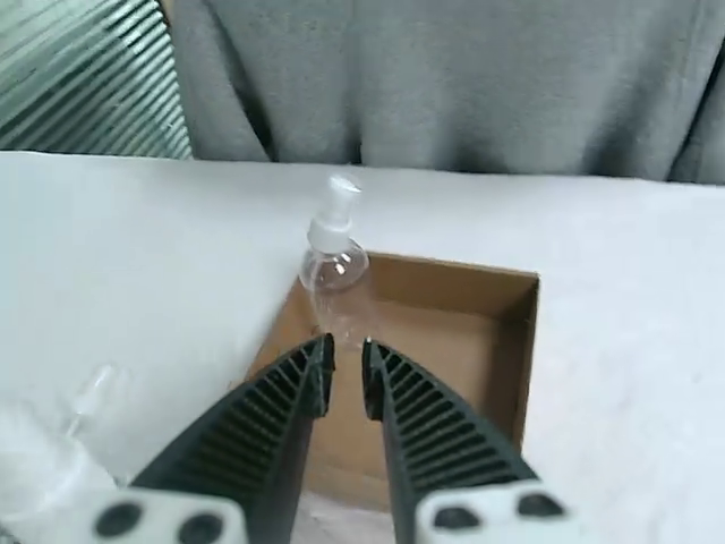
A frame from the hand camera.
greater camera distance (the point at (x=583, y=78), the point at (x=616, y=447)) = The point at (x=583, y=78).
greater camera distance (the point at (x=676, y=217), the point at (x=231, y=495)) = The point at (x=676, y=217).
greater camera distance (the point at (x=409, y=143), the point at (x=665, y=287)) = The point at (x=409, y=143).
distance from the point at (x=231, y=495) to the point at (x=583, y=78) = 46.2 centimetres.
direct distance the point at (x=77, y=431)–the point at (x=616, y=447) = 34.8 centimetres.
